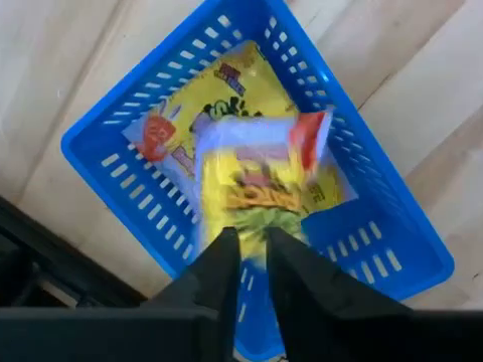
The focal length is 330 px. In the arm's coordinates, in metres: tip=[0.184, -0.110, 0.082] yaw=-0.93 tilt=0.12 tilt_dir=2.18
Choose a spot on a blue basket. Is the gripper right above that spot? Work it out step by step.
Blue basket: pixel (382, 216)
Spot straight below the gripper: (258, 162)
Gap right in the picture: about 0.070 m
Gap up in the picture: about -0.025 m
Picture right, in the arm's axes = (cos(yaw), sin(yaw)) = (cos(-0.93), sin(-0.93)) = (0.598, -0.802)
Picture up, in the arm's axes = (-sin(yaw), cos(yaw)) = (0.802, 0.598)
Move = gap right * picture right + gap up * picture up = 0.070 * (0.598, -0.802) + (-0.025) * (0.802, 0.598) = (0.022, -0.071) m
Target = tip + move = (0.184, -0.110) + (0.022, -0.071) = (0.206, -0.181) m
Length of the move = sqrt(0.022^2 + (-0.071)^2) = 0.074 m
Lined up (within 0.02 m)? 0.074 >= 0.02, so no
